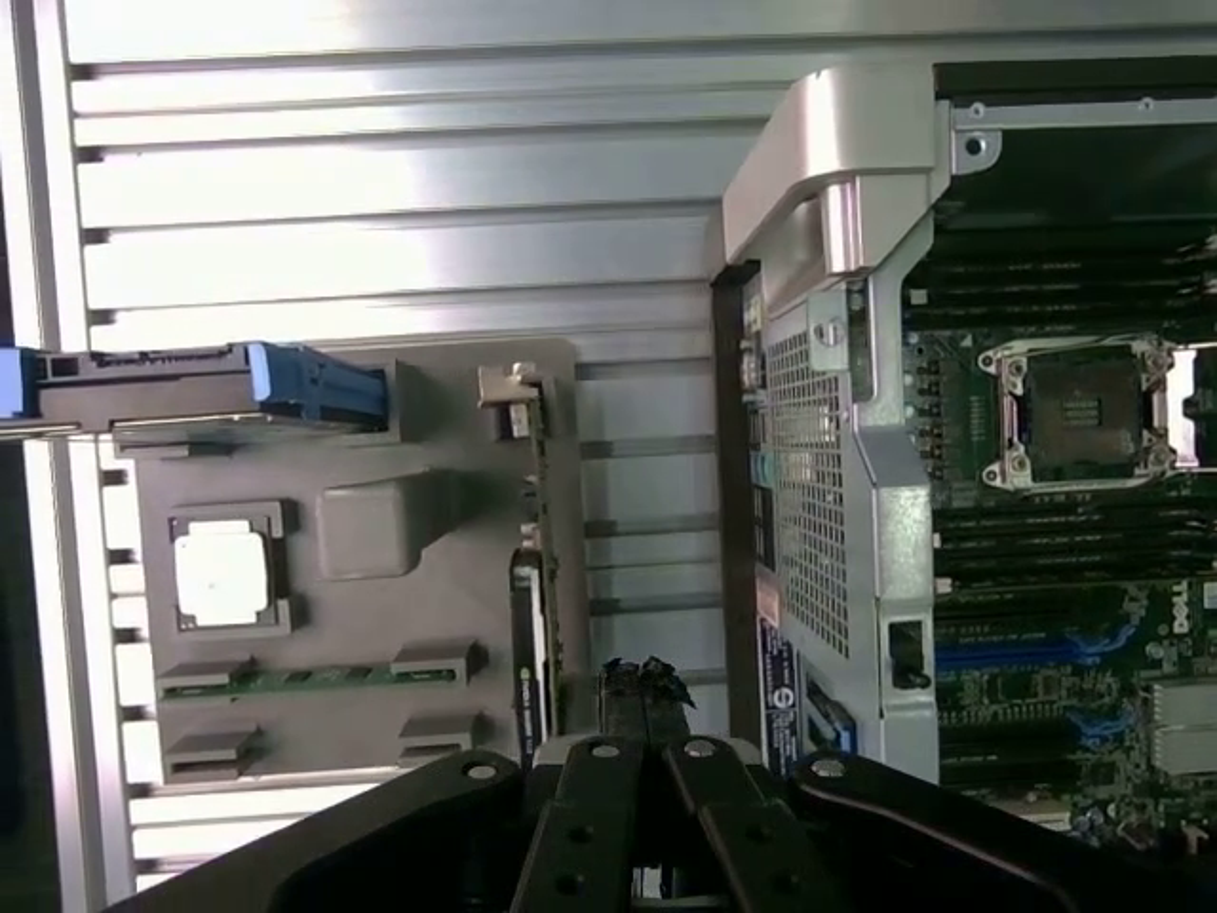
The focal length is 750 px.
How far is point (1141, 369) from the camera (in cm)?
36.2
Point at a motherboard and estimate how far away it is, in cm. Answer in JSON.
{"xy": [1062, 356], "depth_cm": 36.2}
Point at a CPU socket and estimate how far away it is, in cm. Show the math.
Pixel: (1079, 398)
Edges: (1001, 416), (1166, 411)
Size in pixels = √((1166 - 1001)² + (416 - 411)²) = 165 px
Real size ≈ 8.0 cm
Distance = focal length · real size / size in pixels = 750 · 8.0 / 165 = 36.4 cm
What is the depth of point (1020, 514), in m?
0.364
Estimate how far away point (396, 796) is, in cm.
9.3
